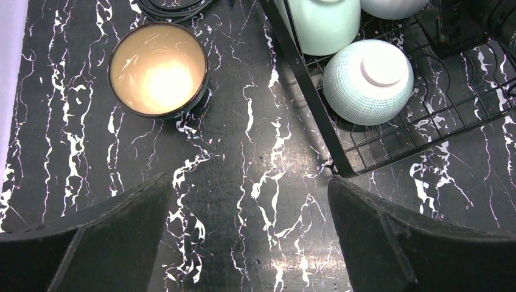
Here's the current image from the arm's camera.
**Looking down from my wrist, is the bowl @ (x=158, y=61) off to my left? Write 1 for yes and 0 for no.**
1

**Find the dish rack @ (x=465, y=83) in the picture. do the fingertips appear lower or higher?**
lower

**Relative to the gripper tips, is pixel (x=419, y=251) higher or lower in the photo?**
lower

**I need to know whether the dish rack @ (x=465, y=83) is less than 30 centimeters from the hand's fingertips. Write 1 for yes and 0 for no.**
0

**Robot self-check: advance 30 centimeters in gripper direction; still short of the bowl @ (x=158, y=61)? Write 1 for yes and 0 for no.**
0

